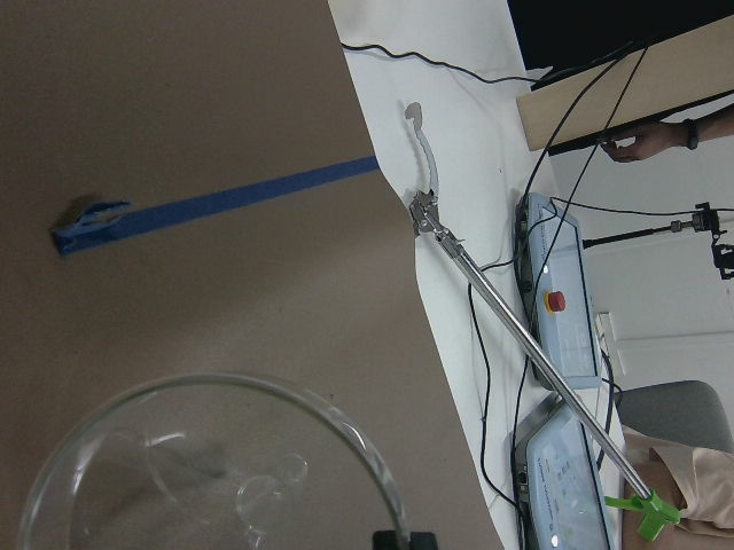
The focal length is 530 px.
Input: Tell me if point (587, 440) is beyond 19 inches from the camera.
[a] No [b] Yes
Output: [b]
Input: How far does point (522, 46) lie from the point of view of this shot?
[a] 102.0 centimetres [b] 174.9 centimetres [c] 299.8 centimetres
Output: [a]
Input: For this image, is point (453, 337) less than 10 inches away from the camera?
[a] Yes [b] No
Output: [b]
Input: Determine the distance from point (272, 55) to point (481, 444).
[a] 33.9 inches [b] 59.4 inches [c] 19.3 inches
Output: [c]
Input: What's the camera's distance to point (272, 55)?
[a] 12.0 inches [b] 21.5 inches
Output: [a]
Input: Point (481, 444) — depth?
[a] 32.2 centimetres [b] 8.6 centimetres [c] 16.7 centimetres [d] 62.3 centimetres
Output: [d]
